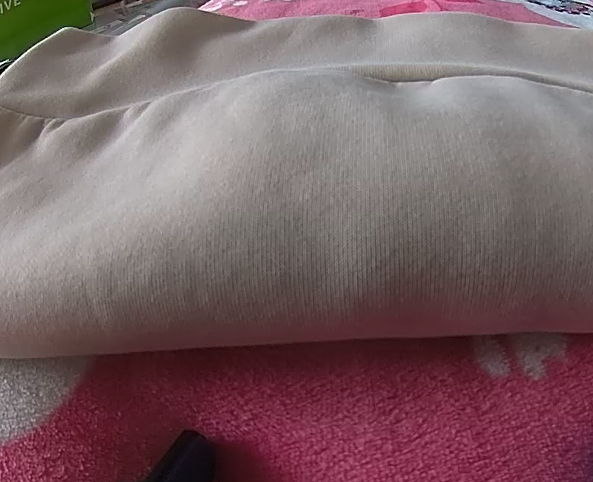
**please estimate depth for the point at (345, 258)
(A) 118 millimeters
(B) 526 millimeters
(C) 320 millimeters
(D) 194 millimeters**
(A) 118 millimeters

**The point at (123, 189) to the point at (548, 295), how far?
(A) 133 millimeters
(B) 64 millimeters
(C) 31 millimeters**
(A) 133 millimeters

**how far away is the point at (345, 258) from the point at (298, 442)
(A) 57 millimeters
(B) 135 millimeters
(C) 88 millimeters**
(A) 57 millimeters

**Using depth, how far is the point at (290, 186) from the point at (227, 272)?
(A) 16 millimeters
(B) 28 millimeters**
(B) 28 millimeters

